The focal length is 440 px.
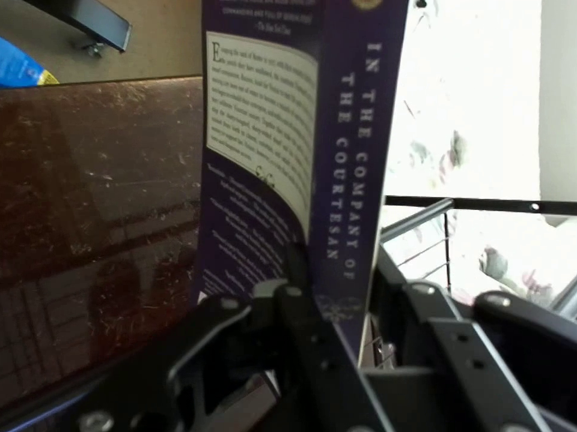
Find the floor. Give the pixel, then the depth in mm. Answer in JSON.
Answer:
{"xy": [162, 48], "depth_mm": 1208}

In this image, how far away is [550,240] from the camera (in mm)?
2158

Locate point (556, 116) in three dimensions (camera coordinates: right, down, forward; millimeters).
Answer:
(1310, -491, 2274)

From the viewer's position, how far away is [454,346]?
0.098 metres

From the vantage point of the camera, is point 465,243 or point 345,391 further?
point 465,243

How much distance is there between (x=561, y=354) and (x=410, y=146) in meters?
1.390

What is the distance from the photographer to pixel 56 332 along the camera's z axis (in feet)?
1.138

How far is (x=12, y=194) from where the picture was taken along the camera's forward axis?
0.318 m

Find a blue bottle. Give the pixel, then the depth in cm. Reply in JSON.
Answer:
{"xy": [0, 62], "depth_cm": 88.2}

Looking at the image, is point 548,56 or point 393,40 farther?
point 548,56

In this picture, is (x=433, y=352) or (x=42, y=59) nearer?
(x=433, y=352)

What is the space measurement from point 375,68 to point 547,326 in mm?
77

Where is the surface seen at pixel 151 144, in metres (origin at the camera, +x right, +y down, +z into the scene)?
(-0.126, -0.066, 0.396)

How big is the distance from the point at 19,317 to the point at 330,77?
1.056 feet

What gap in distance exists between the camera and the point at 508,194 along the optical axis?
2.010m

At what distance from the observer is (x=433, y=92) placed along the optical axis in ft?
4.911

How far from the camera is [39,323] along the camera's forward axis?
337mm

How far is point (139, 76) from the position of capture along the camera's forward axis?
1.162m

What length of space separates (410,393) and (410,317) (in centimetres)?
3.7
